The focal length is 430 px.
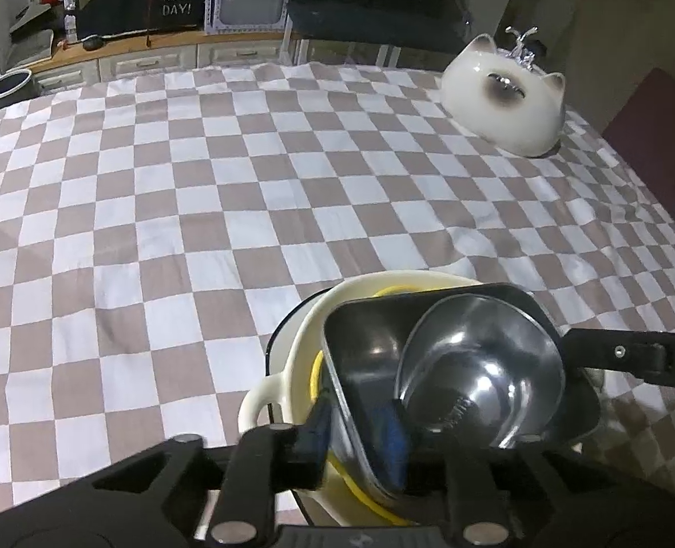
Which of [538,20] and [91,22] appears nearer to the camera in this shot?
[91,22]

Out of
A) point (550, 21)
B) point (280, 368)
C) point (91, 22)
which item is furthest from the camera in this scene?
point (550, 21)

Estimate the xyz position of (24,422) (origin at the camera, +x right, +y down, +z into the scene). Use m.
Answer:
(-0.211, 0.093, 0.216)

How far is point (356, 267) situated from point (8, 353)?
0.933 feet

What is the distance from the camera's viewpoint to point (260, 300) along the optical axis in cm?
31.1

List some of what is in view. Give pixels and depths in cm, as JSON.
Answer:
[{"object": "steel bowl", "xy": [481, 378], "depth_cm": 19.8}, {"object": "cream handled bowl", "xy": [298, 344], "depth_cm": 22.0}, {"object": "black square dish", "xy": [361, 350], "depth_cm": 19.2}, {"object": "checkered bench", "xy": [247, 178], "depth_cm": 39.0}, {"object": "cat-shaped bowl", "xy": [510, 104], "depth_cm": 46.5}]

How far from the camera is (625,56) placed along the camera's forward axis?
1839 millimetres

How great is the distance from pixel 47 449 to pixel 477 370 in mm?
264

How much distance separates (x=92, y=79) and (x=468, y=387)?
2.123m

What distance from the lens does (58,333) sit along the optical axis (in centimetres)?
26.2

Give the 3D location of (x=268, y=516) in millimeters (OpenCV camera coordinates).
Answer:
(-12, 40, 62)

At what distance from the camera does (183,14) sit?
159.8 cm

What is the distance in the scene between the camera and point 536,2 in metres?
2.133

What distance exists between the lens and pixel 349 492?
0.178 meters

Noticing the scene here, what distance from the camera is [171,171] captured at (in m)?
0.381

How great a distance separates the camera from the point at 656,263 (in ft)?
1.436

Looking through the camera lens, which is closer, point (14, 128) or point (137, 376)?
point (137, 376)

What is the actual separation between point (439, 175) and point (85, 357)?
1.237 feet
